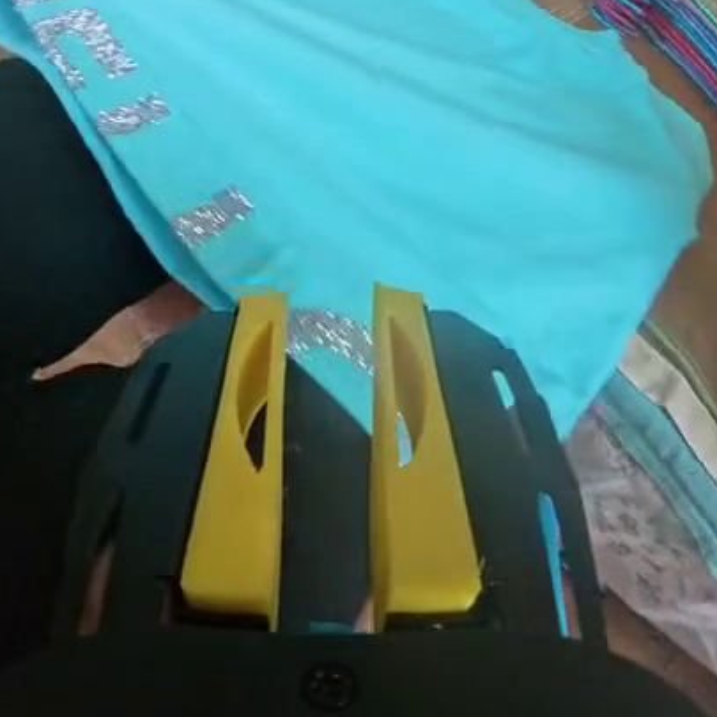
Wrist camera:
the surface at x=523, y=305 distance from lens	32.1 centimetres.
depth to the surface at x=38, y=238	25.0 centimetres.
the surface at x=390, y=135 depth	34.0 centimetres.
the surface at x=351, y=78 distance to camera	34.6 centimetres.
